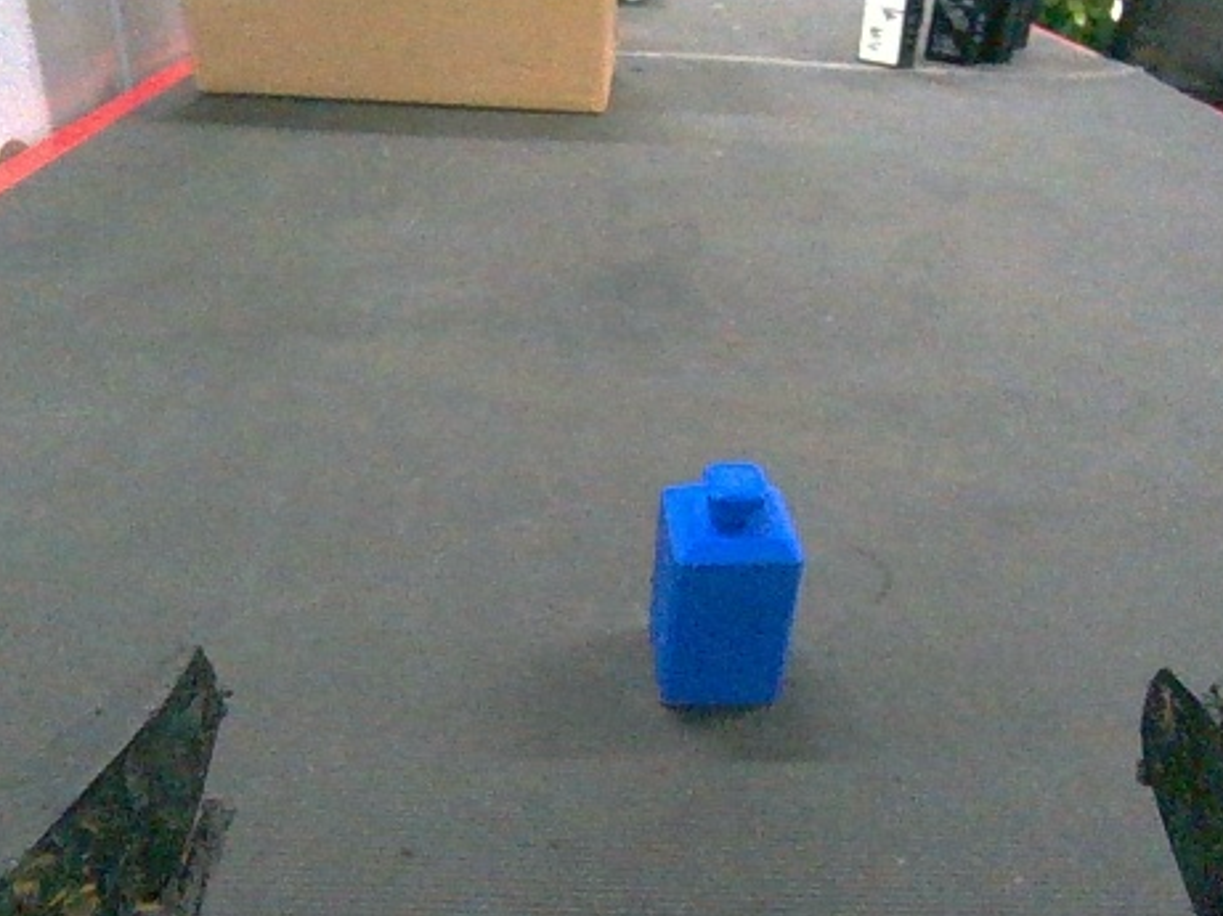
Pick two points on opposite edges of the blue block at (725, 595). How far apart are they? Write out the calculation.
Real span ≈ 9.3 cm
Opposite edges: (717, 706), (736, 463)
Span in pixels = √((736 − 717)² + (706 − 463)²) = 244 px
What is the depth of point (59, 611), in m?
0.436
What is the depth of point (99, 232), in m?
0.811
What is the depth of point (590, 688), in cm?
40.9
